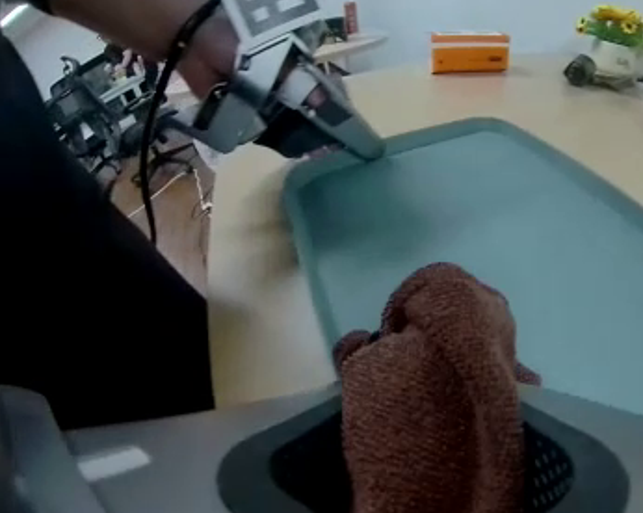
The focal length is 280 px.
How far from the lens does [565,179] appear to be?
173 millimetres

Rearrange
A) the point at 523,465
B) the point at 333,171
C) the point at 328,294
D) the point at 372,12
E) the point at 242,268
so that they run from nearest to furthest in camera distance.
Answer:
the point at 523,465 → the point at 328,294 → the point at 242,268 → the point at 333,171 → the point at 372,12

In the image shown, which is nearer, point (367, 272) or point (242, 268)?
point (367, 272)

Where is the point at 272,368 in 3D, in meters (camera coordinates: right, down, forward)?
(-0.029, 0.062, 0.158)

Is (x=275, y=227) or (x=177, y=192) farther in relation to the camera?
(x=177, y=192)

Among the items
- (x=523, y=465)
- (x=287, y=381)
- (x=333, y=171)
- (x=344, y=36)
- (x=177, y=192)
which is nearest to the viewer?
(x=523, y=465)

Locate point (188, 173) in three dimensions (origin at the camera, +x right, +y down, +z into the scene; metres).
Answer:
(-1.248, -0.724, 2.606)

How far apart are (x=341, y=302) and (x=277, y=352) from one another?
0.153ft

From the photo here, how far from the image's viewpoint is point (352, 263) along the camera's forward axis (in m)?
0.190

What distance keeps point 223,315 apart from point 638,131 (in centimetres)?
51.3

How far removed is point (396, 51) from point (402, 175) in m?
1.979

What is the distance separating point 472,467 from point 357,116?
242mm

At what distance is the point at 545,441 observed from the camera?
52 millimetres

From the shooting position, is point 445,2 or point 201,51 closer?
point 201,51

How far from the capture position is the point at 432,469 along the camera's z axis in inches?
2.64

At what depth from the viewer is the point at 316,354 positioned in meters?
0.155

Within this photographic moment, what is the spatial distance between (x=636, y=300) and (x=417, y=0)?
184.9 cm

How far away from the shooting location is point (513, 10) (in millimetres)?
650

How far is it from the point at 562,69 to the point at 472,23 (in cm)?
81.8

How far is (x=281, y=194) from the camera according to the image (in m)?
0.268

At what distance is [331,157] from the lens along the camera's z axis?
265 mm

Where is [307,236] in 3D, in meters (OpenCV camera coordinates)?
(-0.011, -0.015, 0.220)

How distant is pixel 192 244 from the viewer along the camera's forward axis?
1844 mm
